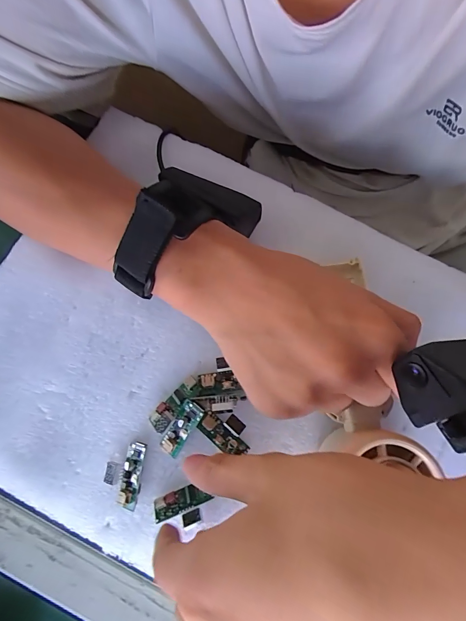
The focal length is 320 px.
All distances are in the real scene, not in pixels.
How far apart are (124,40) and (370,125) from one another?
0.19 m

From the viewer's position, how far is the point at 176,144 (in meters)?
0.25

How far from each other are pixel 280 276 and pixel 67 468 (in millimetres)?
186

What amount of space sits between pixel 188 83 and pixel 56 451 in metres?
0.29

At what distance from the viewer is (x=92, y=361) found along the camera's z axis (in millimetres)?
225

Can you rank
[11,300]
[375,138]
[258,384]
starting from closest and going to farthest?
[258,384]
[11,300]
[375,138]

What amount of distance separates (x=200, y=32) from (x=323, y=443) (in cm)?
28.9

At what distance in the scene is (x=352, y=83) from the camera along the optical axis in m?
0.22

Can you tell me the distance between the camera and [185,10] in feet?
0.68

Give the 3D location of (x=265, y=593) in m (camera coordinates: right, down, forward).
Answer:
(0.009, 0.081, 0.093)

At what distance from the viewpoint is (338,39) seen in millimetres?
192

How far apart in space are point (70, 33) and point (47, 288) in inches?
6.31

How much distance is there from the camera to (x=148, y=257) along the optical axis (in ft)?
0.55

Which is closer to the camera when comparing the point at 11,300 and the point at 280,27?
the point at 280,27

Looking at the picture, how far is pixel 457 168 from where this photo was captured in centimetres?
26.6

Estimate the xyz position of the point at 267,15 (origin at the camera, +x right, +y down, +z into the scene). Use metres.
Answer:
(0.021, -0.176, 0.194)

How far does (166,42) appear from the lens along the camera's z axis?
224mm

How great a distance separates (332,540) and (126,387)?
0.17 meters

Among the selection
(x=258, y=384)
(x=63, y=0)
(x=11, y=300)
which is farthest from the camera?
(x=11, y=300)

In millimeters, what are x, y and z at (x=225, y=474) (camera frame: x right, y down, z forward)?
(-3, 74, 145)

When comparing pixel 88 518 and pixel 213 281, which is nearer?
pixel 213 281

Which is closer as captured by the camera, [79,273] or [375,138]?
[79,273]

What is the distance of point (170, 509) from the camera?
0.20 meters
